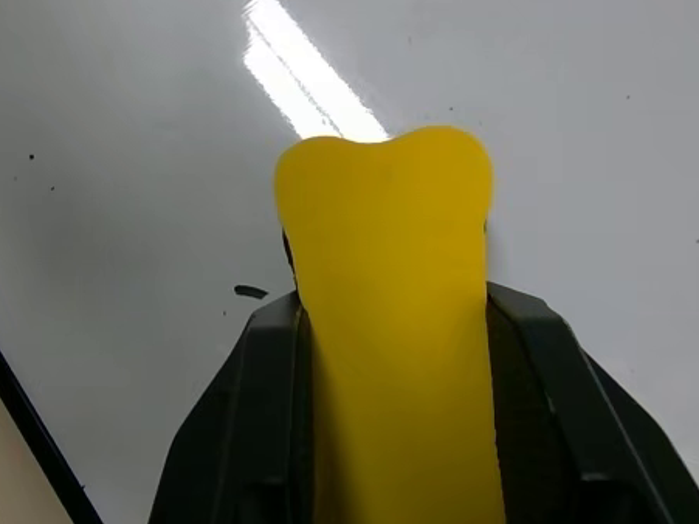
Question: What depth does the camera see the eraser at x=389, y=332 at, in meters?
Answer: 0.088 meters

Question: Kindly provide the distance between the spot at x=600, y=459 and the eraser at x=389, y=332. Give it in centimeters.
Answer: 3.3 centimeters

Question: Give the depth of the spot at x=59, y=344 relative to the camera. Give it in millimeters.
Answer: 116 millimeters

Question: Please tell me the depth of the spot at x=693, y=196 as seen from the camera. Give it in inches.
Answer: 4.6 inches

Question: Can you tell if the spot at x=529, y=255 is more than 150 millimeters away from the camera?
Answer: no

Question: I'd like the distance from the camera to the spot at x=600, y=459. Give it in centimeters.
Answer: 6.3 centimeters

